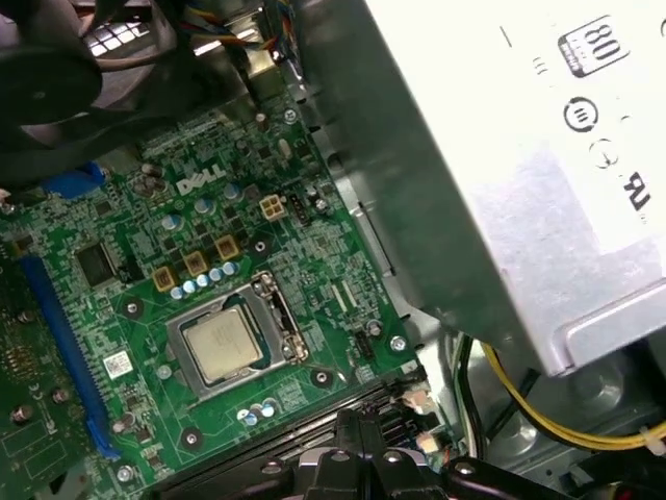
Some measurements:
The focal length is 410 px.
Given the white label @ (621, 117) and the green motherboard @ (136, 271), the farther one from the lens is the green motherboard.
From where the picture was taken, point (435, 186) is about 8.7 centimetres away.
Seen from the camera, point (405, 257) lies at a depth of 17.1 centimetres.
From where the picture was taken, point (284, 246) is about 21.7 centimetres away.
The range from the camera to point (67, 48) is 11.6 centimetres.
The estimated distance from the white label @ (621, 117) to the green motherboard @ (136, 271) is 21.3 centimetres.
